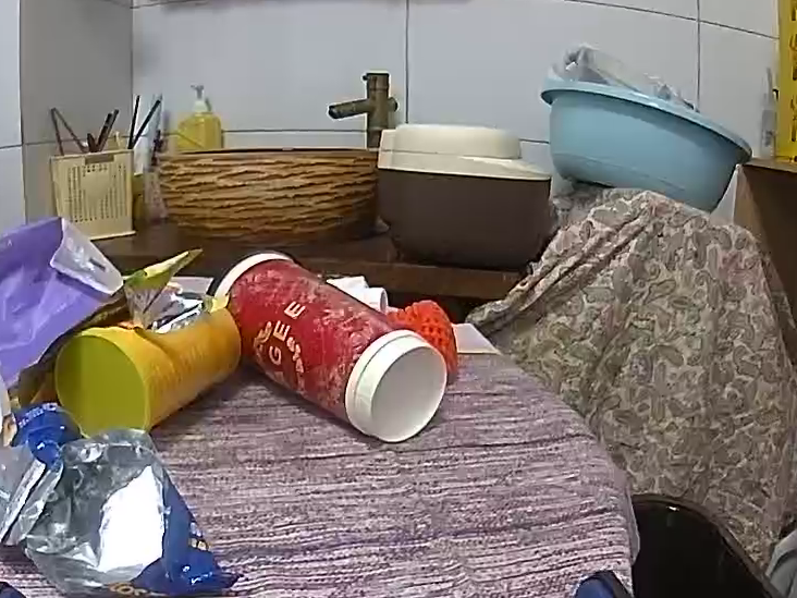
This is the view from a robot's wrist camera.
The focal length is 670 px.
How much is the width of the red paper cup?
The red paper cup has a width of 6.6 cm.
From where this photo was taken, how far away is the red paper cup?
The red paper cup sits 38.8 cm from the camera.
